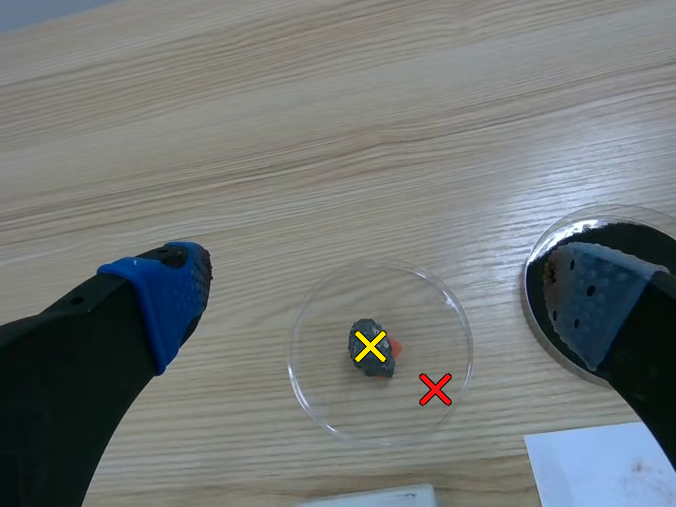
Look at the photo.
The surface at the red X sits 196mm from the camera.
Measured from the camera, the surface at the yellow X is 190mm away.
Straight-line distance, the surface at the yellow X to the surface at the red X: 38mm.
